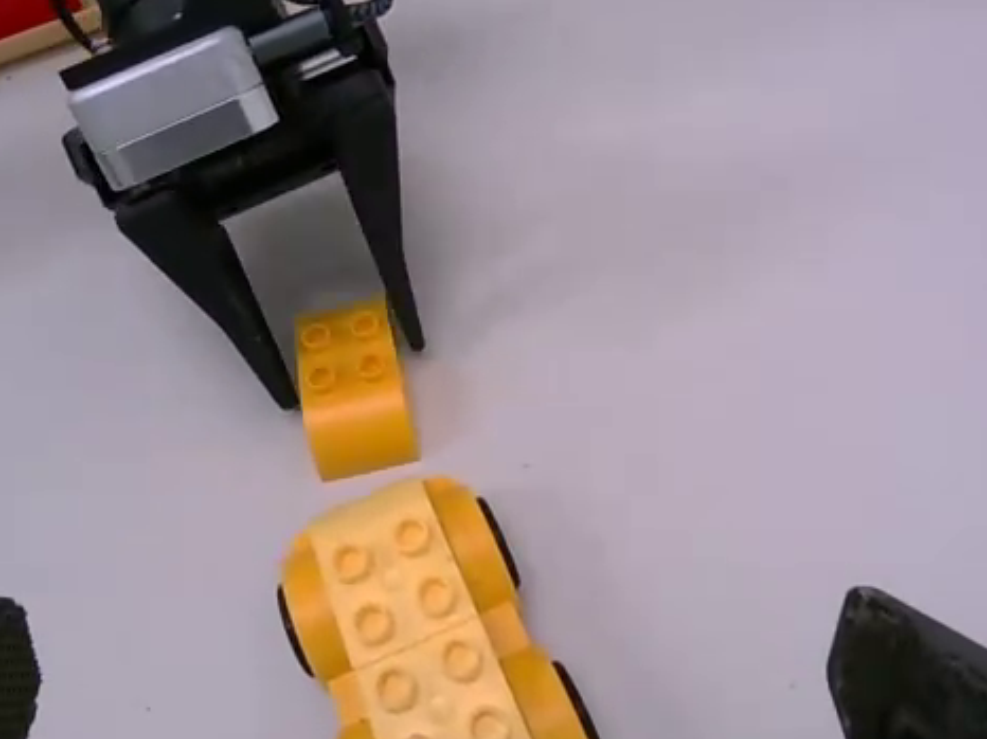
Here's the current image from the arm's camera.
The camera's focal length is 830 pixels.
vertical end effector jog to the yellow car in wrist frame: Down: 3.2in.
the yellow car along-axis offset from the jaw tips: 2.0in.
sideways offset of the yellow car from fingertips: Right: 0.3in.
